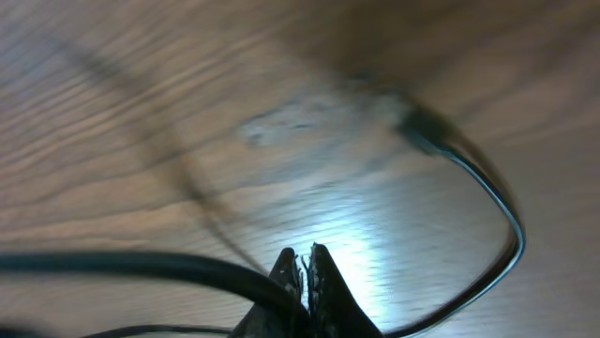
In this photo, does pixel column 247, row 49 lie less than 70 millimeters from the point the shot was taken from?
(A) No
(B) Yes
(A)
What's the depth to pixel column 406, row 323?
(A) 1618 millimeters
(B) 779 millimeters
(C) 375 millimeters
(D) 180 millimeters
(D)
whats closer to the camera pixel column 38, row 196 or pixel column 470, row 324
(A) pixel column 38, row 196
(B) pixel column 470, row 324
(B)
In three-dimensional space, how far apart are pixel column 134, row 279 and pixel column 38, row 196?
(A) 160 millimeters
(B) 93 millimeters
(B)
Looking at this photo, what's the depth of pixel column 151, row 128?
(A) 27 millimeters
(B) 97 millimeters
(C) 183 millimeters
(D) 51 millimeters
(C)
How far is it from pixel column 151, row 128 over to pixel column 247, row 49?
(A) 55 millimeters
(B) 108 millimeters
(C) 77 millimeters
(D) 39 millimeters
(C)
How far apart are pixel column 205, row 215 and pixel column 406, row 323 in real space, point to point?
(A) 567 millimeters
(B) 1148 millimeters
(C) 138 millimeters
(D) 280 millimeters
(C)
Check which of pixel column 205, row 215 and pixel column 134, row 279 is farther from the camera.
(A) pixel column 134, row 279
(B) pixel column 205, row 215
(A)
